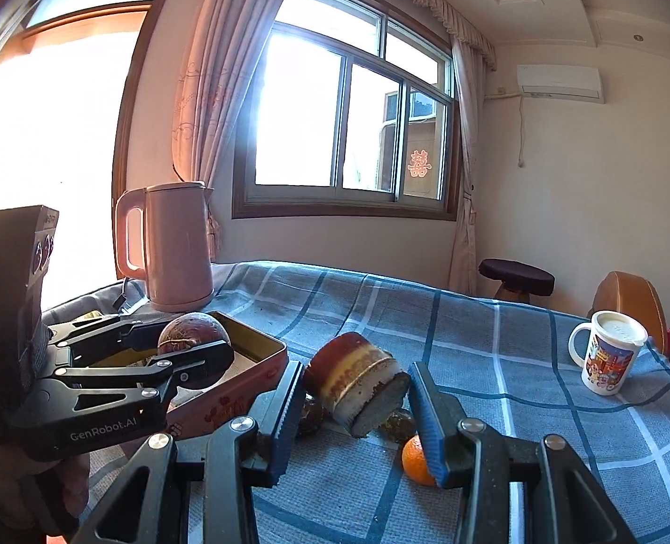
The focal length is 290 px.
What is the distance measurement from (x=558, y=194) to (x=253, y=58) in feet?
7.642

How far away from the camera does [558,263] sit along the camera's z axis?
185.1 cm

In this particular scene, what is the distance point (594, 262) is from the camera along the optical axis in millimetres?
1587

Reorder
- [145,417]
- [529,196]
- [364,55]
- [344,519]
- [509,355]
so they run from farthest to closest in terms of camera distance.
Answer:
[529,196] > [364,55] > [509,355] > [344,519] > [145,417]

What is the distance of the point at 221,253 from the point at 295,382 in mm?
1245

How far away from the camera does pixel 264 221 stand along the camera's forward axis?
1331 mm

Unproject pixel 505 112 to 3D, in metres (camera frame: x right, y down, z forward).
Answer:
(1.508, -1.500, 1.999)

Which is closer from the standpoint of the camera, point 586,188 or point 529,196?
point 586,188

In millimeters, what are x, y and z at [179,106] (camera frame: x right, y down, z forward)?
(-636, -677, 904)

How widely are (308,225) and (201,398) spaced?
4.358 feet

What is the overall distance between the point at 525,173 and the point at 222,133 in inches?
91.19

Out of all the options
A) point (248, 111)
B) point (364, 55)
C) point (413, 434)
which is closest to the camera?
point (413, 434)

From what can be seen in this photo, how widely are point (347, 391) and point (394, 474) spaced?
160 mm

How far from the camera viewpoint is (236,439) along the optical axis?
67 mm

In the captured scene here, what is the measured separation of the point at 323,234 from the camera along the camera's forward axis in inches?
61.35

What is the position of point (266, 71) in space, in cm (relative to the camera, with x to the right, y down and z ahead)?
(-34.4, -97.5, 112.6)

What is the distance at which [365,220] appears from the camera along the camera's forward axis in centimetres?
171.5

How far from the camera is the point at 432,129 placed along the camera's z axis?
2.115 meters

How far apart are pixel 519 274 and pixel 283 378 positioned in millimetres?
2021

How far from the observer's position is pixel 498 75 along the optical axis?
193.3cm

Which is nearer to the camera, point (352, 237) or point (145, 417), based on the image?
point (145, 417)

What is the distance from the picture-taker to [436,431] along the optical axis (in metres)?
0.070

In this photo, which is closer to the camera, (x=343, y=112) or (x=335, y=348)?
(x=335, y=348)
